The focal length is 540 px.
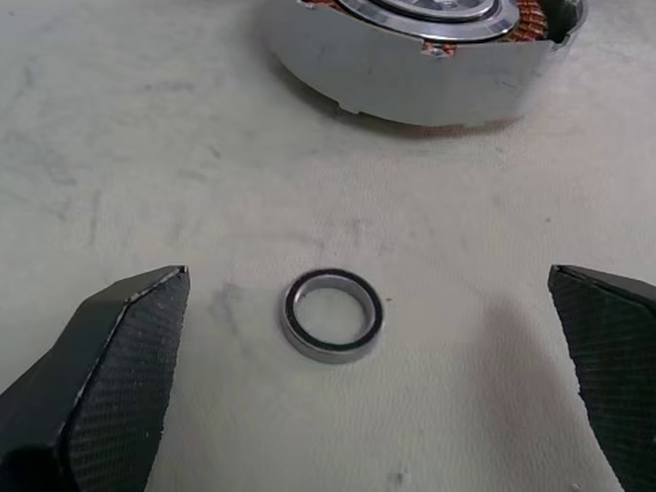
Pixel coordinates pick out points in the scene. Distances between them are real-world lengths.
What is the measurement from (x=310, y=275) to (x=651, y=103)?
0.457 ft

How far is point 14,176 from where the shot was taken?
0.386 feet

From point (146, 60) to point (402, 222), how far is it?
8.8 cm

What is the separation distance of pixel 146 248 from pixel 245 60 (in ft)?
0.245

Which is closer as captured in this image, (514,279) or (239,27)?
(514,279)

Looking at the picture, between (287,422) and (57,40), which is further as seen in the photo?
(57,40)

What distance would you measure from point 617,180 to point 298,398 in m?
0.110

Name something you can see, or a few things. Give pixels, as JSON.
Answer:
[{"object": "small metal ring", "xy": [333, 313]}]

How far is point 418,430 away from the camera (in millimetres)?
97

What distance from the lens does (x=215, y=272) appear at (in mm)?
110

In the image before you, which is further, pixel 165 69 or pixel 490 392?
pixel 165 69

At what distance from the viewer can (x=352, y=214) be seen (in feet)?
0.412

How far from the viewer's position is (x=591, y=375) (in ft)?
0.288

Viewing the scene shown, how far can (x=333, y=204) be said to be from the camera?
0.127m

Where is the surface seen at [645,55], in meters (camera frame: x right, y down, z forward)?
(0.117, -0.070, 0.197)

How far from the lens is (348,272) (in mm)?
112

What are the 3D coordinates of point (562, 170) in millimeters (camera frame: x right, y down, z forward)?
(64, -21, 148)

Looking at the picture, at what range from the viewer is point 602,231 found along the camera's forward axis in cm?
13.4
